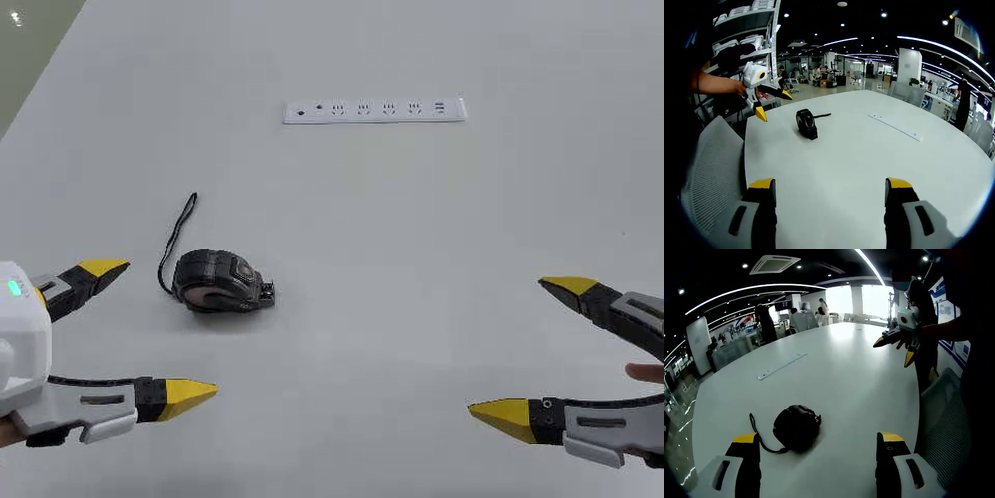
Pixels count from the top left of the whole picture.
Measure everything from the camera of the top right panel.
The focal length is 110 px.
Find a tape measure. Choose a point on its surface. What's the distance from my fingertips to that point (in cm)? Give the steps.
Where the fingertips would meet: pixel (834, 178), depth ≈ 12.5 cm
Tape measure: pixel (807, 123), depth ≈ 35.8 cm
Ahead = object depth − fingertip depth = 35.8 − 12.5 = 23.3 cm
Right of the fingertips ≈ -8.3 cm
Down from the fingertips ≈ -7.9 cm
Distance = √(ahead² + right² + down²) = √(23.3² + (-8.3)² + (-7.9)²) = 26.0 cm
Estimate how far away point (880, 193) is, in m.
0.20
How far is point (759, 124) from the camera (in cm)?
46.7
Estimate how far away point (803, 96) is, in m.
3.67
